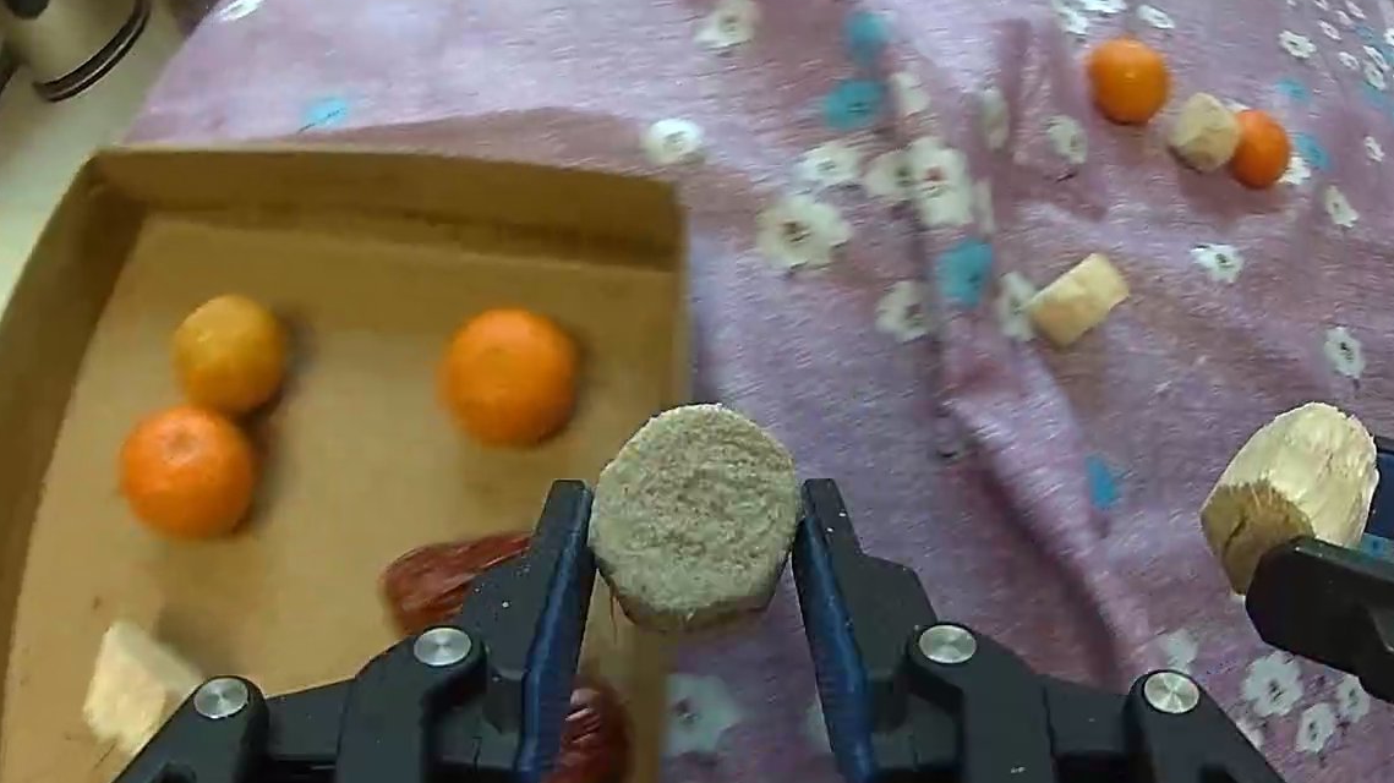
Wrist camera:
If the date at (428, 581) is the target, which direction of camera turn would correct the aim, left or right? left
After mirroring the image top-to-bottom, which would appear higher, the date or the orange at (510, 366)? the date
